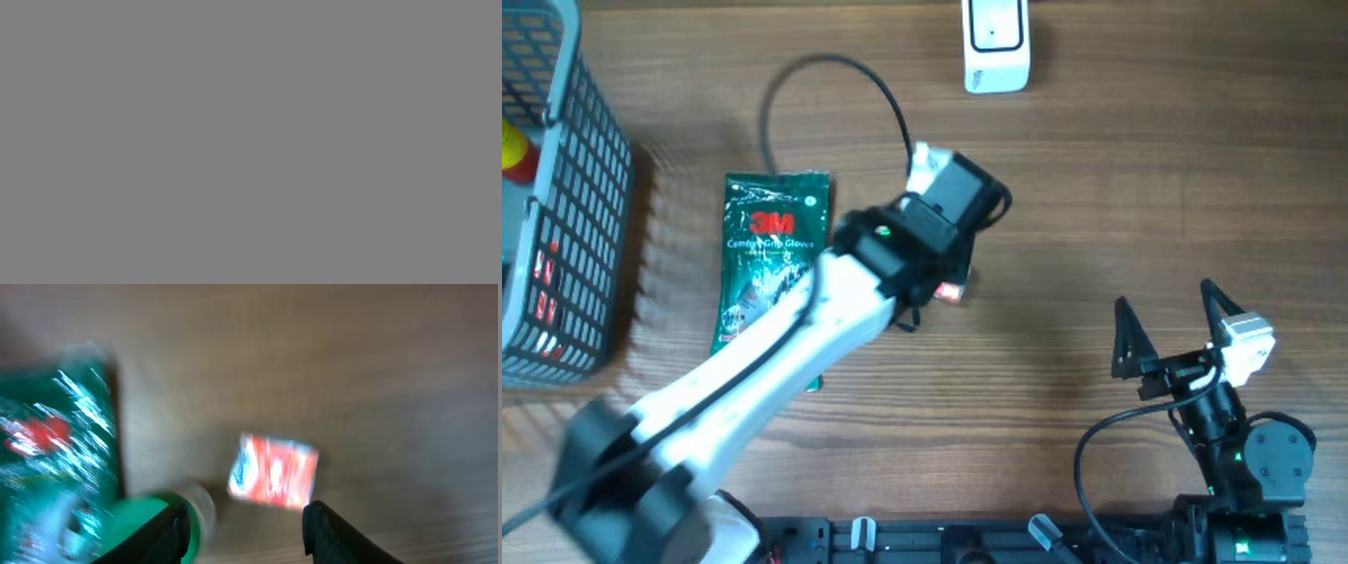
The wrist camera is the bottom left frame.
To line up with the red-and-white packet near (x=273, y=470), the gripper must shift right.
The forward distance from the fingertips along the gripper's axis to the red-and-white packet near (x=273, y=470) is 12.0 centimeters.
